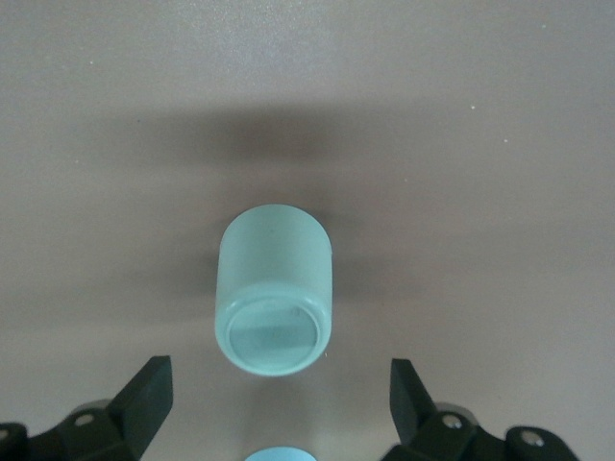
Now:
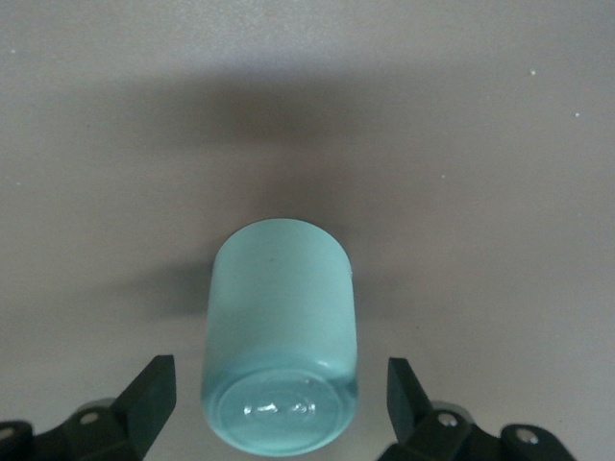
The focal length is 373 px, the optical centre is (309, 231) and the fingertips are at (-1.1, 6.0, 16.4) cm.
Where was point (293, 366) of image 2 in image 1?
[285, 298]
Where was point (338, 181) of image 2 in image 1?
[324, 179]
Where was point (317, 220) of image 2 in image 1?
[305, 207]
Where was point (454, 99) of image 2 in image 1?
[414, 123]
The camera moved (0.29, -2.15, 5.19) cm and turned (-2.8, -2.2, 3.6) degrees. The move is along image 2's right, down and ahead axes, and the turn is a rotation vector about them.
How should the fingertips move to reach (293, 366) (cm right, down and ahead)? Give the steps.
Match in image 1: (285, 298)
Lens distortion: small
With the camera's turn undone = (285, 298) rotated by (2.8, 2.2, -3.6) degrees = (303, 280)
Parallax in y = 280 − 366 = -86 px
Pixels from centre = 280 − 231 = 49 px
Depth = (focal length × move down − pixels from centre × move ahead) ÷ parallax = (373 × (-2.15) − 49 × 5.19) ÷ (-86) = (-801.95 − 254.31) ÷ (-86) = -1056.26 ÷ (-86) = 12.3 cm
Right of the camera = (x − centre x) × depth ÷ focal length = (293 − 309) × 12.3 ÷ 373 = -0.5 cm
Down from the camera = (y − centre y) × depth ÷ focal length = (366 − 231) × 12.3 ÷ 373 = 4.5 cm
From the fingertips = (right, down, depth) − fingertips = (-0.5, 4.5, 12.3) − (-1.1, 6.0, 16.4) = (0.6, -1.5, -4.1) cm
Between the fingers? no
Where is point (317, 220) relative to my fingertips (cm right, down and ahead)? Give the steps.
Match in image 1: (305, 207)
Lens distortion: small
With the camera's turn undone = (305, 207) rotated by (2.8, 2.2, -3.6) degrees = (317, 188)
Parallax in y = 188 − 220 = -32 px
Pixels from centre = 188 − 231 = -43 px
Depth = (focal length × move down − pixels from centre × move ahead) ÷ parallax = (373 × (-2.15) − (-43) × 5.19) ÷ (-32) = (-801.95 − (-223.17)) ÷ (-32) = -578.78 ÷ (-32) = 18.1 cm
Right of the camera = (x − centre x) × depth ÷ focal length = (317 − 309) × 18.1 ÷ 373 = 0.4 cm
Down from the camera = (y − centre y) × depth ÷ focal length = (220 − 231) × 18.1 ÷ 373 = -0.5 cm
From the fingertips = (right, down, depth) − fingertips = (0.4, -0.5, 18.1) − (-1.1, 6.0, 16.4) = (1.5, -6.5, 1.7) cm
Between the fingers? no
